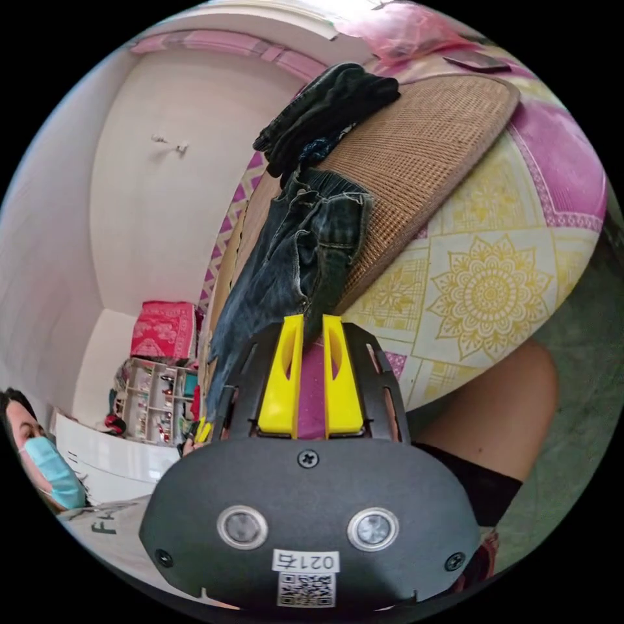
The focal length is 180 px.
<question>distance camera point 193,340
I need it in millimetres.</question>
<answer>Roughly 3771 millimetres.</answer>
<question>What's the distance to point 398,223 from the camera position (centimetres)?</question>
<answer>Roughly 25.3 centimetres.</answer>
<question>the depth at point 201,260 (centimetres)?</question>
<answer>Roughly 331.8 centimetres.</answer>
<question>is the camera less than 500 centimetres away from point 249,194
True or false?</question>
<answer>True.</answer>
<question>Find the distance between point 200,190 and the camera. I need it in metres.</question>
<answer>Roughly 2.290 metres.</answer>
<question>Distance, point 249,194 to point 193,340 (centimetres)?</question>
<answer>Roughly 335.3 centimetres.</answer>
